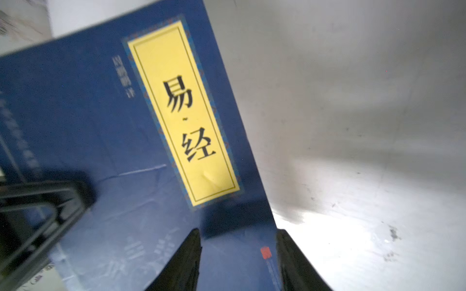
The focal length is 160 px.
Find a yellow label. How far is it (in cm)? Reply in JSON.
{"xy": [161, 51], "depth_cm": 8.5}
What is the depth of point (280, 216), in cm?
15.8
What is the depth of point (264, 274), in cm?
10.6
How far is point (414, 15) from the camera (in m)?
0.096
